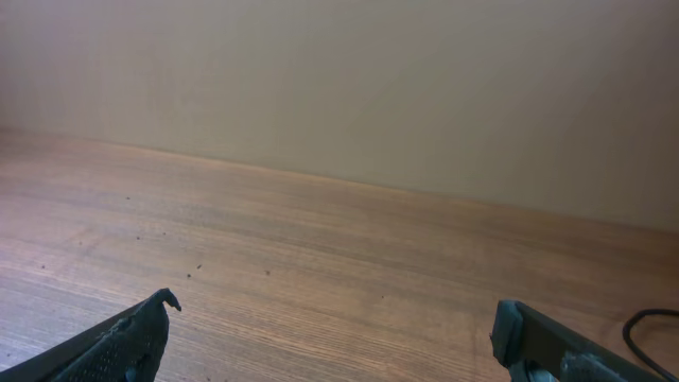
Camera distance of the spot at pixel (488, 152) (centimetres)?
I'd say 57.0 cm.
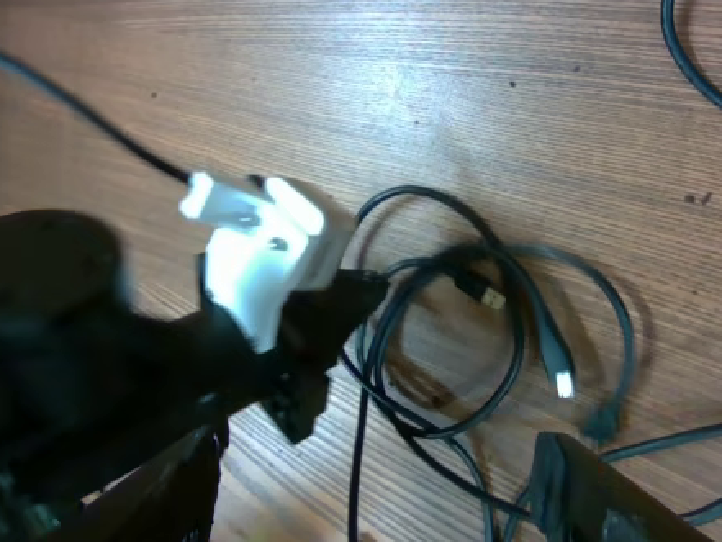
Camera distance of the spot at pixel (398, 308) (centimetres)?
I'd say 35.8 cm.
